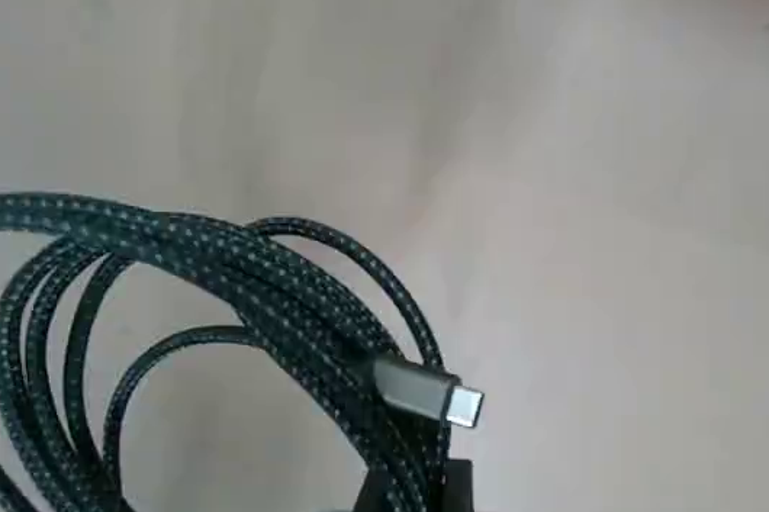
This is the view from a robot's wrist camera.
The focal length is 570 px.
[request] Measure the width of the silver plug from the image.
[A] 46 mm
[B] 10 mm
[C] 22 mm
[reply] [B] 10 mm
